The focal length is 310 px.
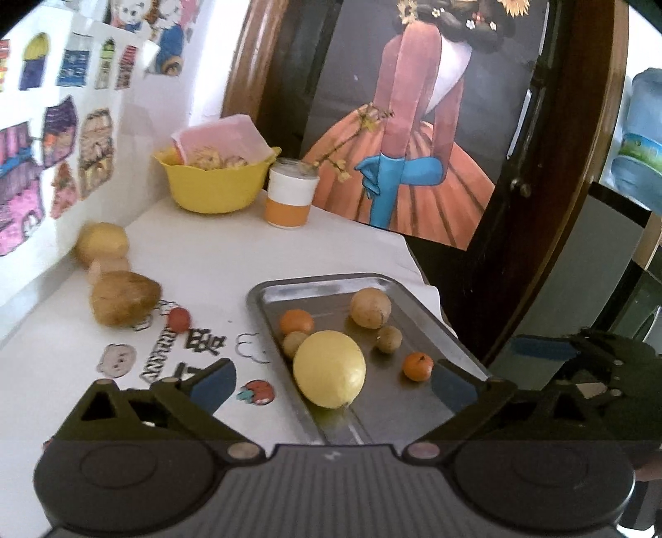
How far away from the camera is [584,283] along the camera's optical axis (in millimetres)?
581

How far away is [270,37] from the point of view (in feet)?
1.44

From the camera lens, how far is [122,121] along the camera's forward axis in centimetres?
29.3

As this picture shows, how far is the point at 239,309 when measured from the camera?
1.021 feet

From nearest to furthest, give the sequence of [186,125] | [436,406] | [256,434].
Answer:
1. [256,434]
2. [436,406]
3. [186,125]

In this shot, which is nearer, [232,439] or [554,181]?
[232,439]

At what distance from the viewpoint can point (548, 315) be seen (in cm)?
69.5

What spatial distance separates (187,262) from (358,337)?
0.754 feet

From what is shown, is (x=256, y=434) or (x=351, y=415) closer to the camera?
(x=256, y=434)

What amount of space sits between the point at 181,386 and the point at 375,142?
0.81m

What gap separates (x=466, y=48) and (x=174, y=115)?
76.5cm

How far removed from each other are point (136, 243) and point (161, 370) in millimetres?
230

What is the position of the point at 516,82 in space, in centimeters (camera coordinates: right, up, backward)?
(55.1, 61.1, -64.0)

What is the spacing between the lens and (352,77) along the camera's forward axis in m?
0.66

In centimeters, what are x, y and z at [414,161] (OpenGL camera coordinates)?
(23.0, 35.2, -79.2)

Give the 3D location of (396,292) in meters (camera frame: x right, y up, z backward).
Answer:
(0.083, -0.008, -0.395)

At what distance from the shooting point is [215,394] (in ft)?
0.37

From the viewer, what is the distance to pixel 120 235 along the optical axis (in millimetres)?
290

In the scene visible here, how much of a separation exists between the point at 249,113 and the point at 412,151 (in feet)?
1.52

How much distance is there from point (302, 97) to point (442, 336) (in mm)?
687

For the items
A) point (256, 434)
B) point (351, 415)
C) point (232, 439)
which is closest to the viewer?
point (232, 439)

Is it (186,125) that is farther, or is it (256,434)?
(186,125)

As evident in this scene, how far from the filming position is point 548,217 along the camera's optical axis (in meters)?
0.72
